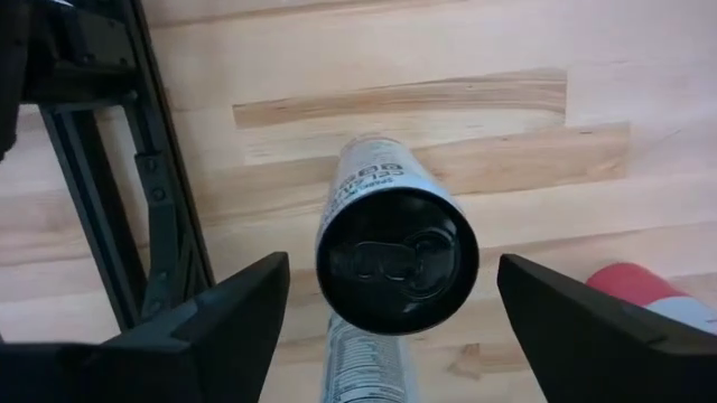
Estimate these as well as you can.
From the jaws, how far left or right is the upright black-topped can near (398,260)? Reply in plain English.
Answer:
The horizontal offset in the image from the tool tip to the upright black-topped can near (398,260) is 2 mm right.
how far ahead of the gripper tips is the upright black-topped can near (398,260) along its axis
Reply in plain English.
Answer:
For the fingertips to be even with the upright black-topped can near (398,260), the arm must advance 9 mm.
